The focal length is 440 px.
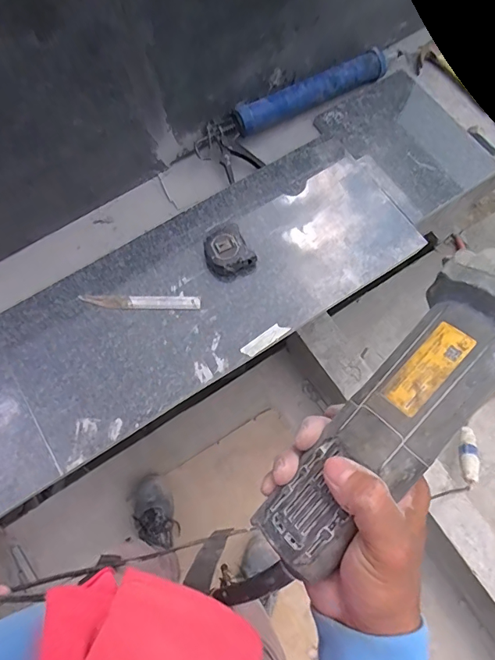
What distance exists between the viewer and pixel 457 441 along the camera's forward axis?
130.7 cm

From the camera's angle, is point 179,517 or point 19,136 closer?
point 19,136

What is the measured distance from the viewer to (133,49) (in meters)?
0.705

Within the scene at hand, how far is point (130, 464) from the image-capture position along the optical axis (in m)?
1.339

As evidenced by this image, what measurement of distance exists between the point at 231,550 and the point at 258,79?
1162mm

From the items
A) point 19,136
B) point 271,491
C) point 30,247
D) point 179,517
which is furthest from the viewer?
point 179,517

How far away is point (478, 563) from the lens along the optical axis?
1.053 m

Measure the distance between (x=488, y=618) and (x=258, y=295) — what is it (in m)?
1.097

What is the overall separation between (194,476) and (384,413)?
3.903ft

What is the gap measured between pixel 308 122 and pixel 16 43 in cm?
61.7

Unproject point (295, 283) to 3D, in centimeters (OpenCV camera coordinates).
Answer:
(9.2, -8.9, 83.8)

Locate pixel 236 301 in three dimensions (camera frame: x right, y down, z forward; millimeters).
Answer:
(-22, -54, 832)

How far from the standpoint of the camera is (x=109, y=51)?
2.250ft

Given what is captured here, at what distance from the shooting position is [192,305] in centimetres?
81.9

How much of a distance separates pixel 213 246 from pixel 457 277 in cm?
60.3

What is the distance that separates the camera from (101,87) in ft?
2.382

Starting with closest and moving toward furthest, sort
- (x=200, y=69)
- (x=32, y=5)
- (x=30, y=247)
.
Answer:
(x=32, y=5) → (x=200, y=69) → (x=30, y=247)

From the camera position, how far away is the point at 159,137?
87.9cm

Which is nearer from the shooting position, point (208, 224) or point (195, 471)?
point (208, 224)

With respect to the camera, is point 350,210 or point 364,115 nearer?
point 350,210

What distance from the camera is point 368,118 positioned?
1003 mm

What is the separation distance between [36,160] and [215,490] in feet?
3.370

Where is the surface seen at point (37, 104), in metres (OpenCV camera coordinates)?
(-0.329, -0.354, 0.681)
